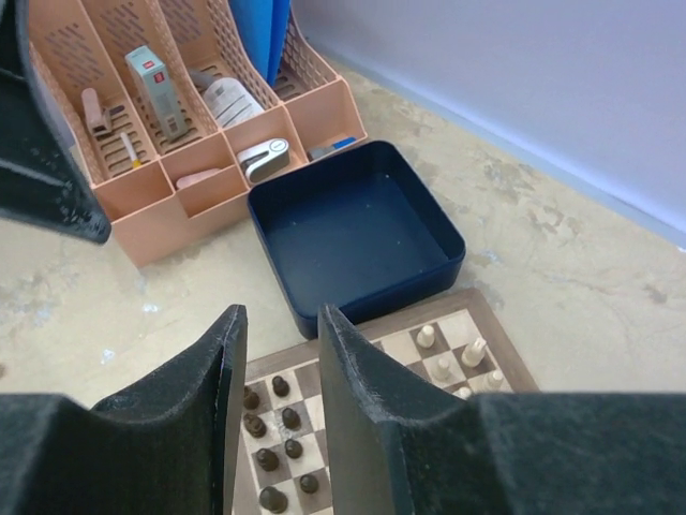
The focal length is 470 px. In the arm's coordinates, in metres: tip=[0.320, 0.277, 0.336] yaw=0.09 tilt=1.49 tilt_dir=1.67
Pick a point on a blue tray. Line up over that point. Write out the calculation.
Blue tray: at (361, 240)
Going straight down, the gripper lands at: (337, 482)
Gap right in the picture ≈ 0.044 m
Gap up in the picture ≈ 0.257 m
Picture right, in the arm's axes = (cos(yaw), sin(yaw)) = (cos(0.09), sin(0.09)) = (0.996, 0.090)
Picture up, in the arm's axes = (-sin(yaw), cos(yaw)) = (-0.090, 0.996)
Move = gap right × picture right + gap up × picture up = 0.044 × (0.996, 0.090) + 0.257 × (-0.090, 0.996) = (0.021, 0.260) m
Target = tip + move = (0.320, 0.277) + (0.021, 0.260) = (0.341, 0.537) m
Distance to move = √(0.021² + 0.260²) = 0.261 m
Lined up to begin with (within 0.02 m)? 0.261 ≥ 0.02, so no
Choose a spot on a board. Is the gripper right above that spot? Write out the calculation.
Board: at (462, 319)
Going straight down, the gripper lands at: (337, 482)
Gap right in the picture ≈ 0.132 m
Gap up in the picture ≈ 0.139 m
Picture right, in the arm's axes = (cos(yaw), sin(yaw)) = (cos(0.09), sin(0.09)) = (0.996, 0.090)
Picture up, in the arm's axes = (-sin(yaw), cos(yaw)) = (-0.090, 0.996)
Move = gap right × picture right + gap up × picture up = 0.132 × (0.996, 0.090) + 0.139 × (-0.090, 0.996) = (0.119, 0.150) m
Target = tip + move = (0.320, 0.277) + (0.119, 0.150) = (0.439, 0.427) m
Distance to move = √(0.119² + 0.150²) = 0.191 m
Lined up (within 0.02 m)? 0.191 ≥ 0.02, so no
